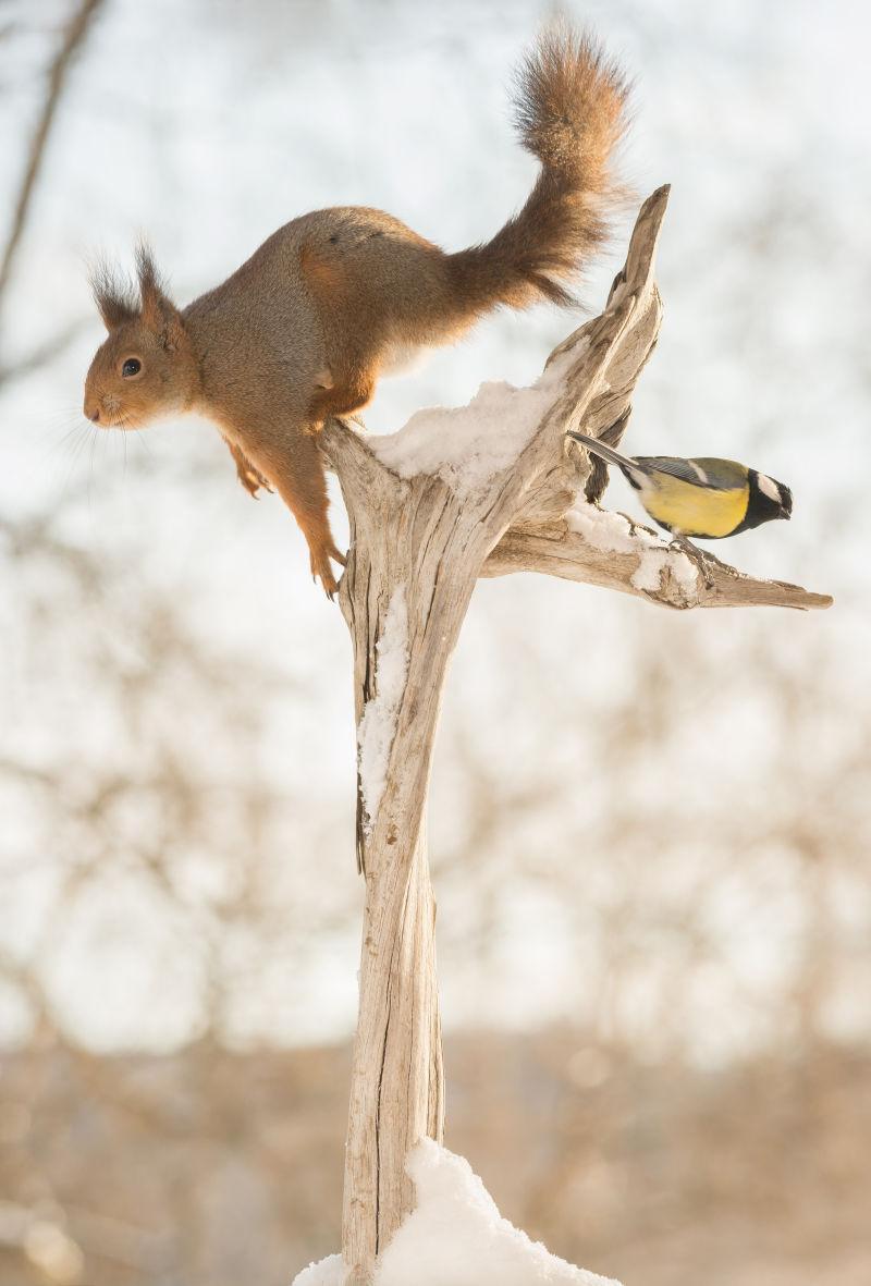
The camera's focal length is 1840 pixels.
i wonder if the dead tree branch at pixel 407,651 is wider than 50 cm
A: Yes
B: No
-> B
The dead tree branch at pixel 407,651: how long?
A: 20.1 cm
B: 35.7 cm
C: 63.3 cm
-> C
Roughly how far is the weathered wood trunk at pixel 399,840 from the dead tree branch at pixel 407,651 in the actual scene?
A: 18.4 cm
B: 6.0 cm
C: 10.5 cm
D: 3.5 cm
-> C
